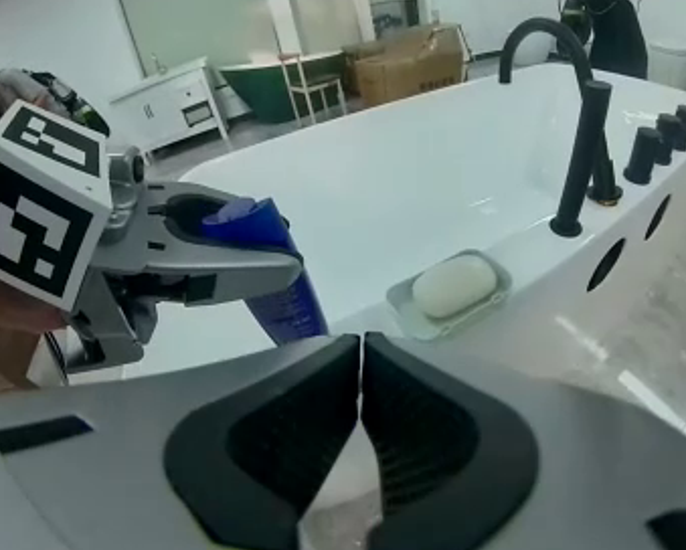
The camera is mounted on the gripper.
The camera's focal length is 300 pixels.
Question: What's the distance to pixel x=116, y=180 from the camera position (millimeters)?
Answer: 159

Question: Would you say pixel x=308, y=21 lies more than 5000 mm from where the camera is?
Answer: no

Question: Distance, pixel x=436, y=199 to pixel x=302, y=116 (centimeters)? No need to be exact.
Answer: 228

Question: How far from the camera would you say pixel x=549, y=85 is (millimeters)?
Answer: 886

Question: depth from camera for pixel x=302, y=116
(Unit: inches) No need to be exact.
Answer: 108

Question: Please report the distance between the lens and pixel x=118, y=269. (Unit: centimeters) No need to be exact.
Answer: 14

